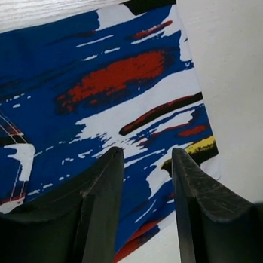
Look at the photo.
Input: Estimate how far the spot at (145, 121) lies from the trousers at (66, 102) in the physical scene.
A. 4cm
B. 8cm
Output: B.
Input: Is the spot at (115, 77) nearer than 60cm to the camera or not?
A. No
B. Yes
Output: B.
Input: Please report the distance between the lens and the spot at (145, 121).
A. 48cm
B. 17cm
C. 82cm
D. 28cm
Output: D.
